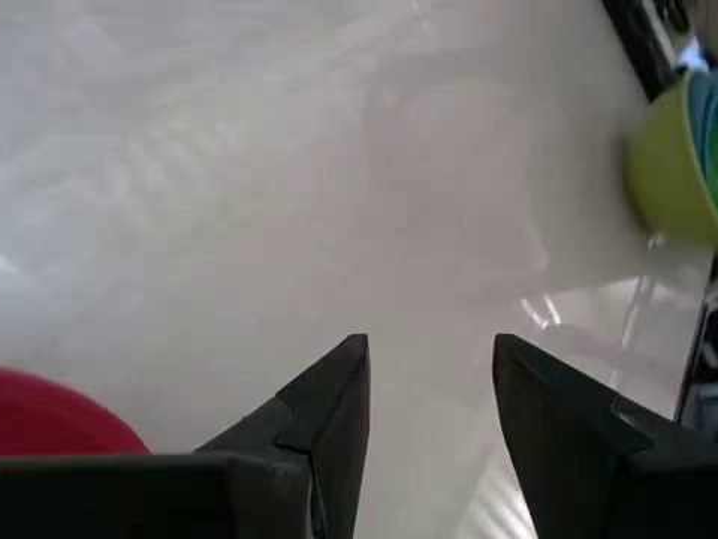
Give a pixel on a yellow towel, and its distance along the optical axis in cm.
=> This photo doesn't show any yellow towel.
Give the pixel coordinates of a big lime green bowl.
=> 667,169
